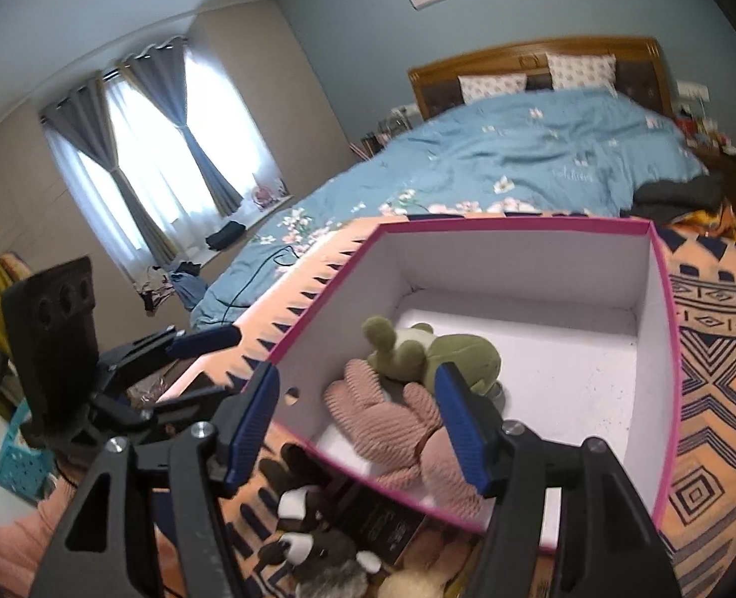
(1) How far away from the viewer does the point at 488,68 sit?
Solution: 139.5 centimeters
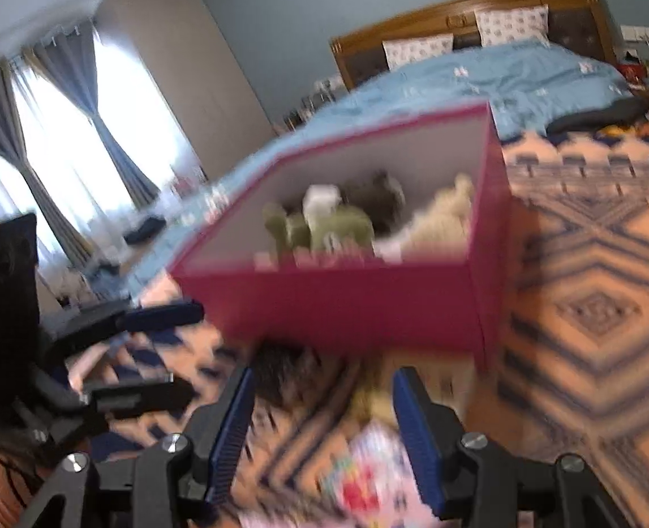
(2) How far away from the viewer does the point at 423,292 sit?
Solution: 18.2 centimeters
